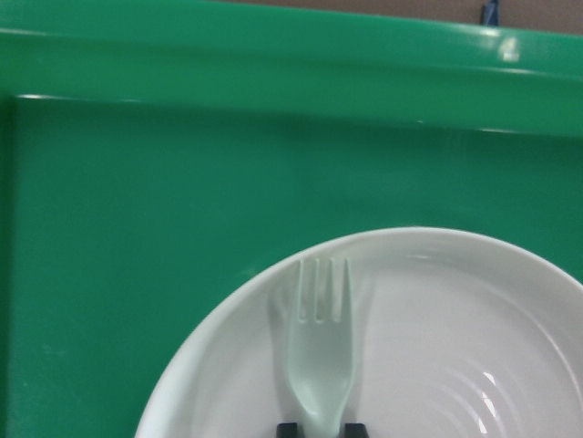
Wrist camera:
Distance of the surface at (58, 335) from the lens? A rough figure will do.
151 millimetres

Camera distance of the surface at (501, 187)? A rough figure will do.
160 millimetres

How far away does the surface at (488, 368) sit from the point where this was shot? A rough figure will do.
156 millimetres

